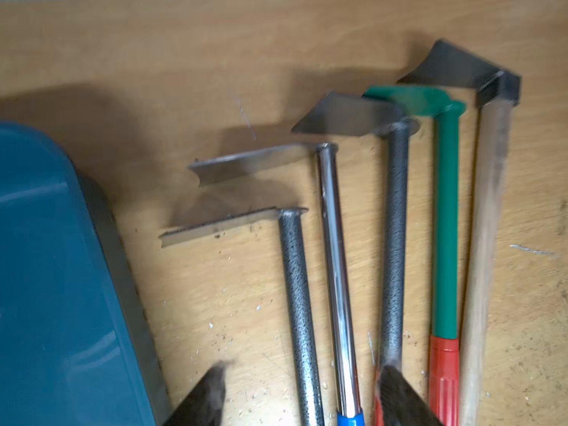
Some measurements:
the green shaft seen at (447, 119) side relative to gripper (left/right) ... right
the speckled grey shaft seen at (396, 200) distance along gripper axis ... 168 mm
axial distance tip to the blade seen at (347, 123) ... 186 mm
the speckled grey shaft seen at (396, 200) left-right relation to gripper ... right
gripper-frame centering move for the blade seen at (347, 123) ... 48 mm right, 64 mm up
